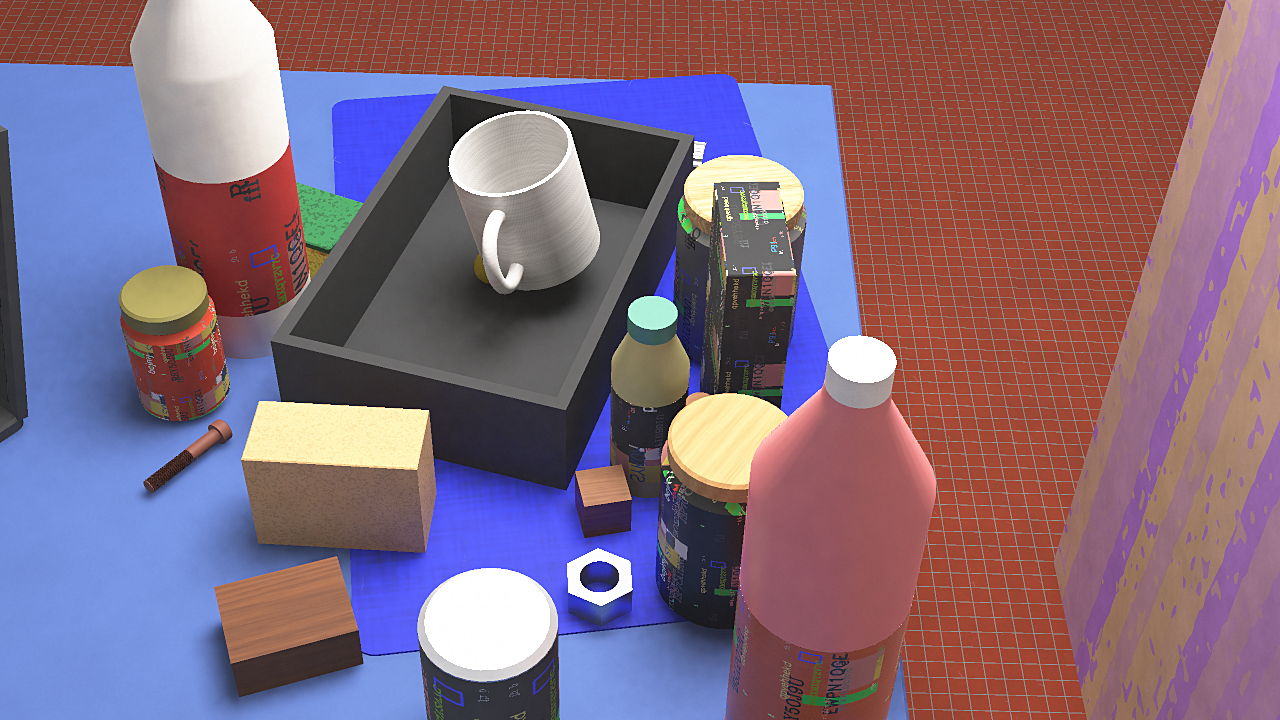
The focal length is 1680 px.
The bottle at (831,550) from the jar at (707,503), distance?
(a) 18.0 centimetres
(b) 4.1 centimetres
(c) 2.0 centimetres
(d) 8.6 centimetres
(a) 18.0 centimetres
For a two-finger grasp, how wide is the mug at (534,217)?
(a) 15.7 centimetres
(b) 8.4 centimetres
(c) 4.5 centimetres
(b) 8.4 centimetres
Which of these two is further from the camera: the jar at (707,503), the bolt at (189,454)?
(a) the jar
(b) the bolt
(b) the bolt
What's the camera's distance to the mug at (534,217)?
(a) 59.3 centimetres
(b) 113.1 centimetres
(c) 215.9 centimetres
(b) 113.1 centimetres
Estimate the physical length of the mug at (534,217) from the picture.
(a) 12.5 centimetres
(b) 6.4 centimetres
(a) 12.5 centimetres
